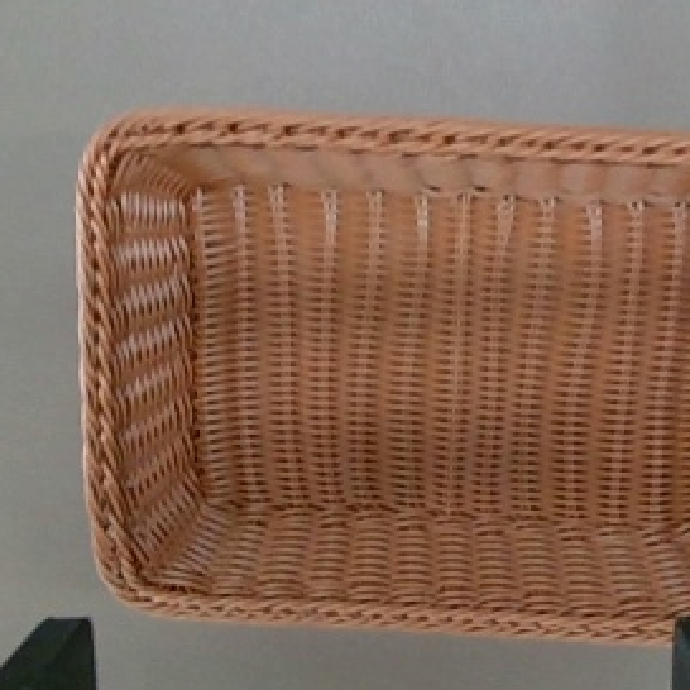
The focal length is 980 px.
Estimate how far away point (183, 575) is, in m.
0.484
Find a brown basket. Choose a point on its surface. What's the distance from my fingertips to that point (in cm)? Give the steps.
Where the fingertips would meet: at (386, 639), depth ≈ 16.4 cm
Brown basket: at (425, 372), depth ≈ 50.9 cm
Forward = object depth - fingertip depth = 50.9 - 16.4 = 34.5 cm
Right of the fingertips ≈ -0.1 cm
Down from the fingertips ≈ -0.8 cm
Total distance = sqrt(forward^2 + right^2 + down^2) = sqrt(34.5^2 + (-0.1)^2 + (-0.8)^2) = 34.5 cm
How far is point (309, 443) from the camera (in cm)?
51.7
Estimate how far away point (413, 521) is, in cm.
51.8
